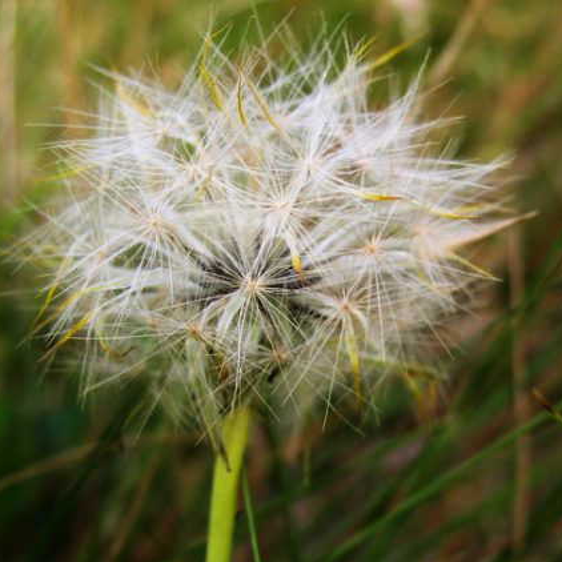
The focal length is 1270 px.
the spot at x=317, y=217 depth value: 116 mm
range to the dandelion seed at x=257, y=232: 112 mm
camera depth of the spot at x=306, y=227: 115 mm
measured depth of the spot at x=176, y=132: 120 mm
true distance the spot at x=317, y=217 to the dandelion seed at x=257, y=232: 6 mm
distance between the spot at x=217, y=328 and the spot at x=176, y=132: 22 mm
the spot at x=217, y=328 depth from viewpoint: 110 mm
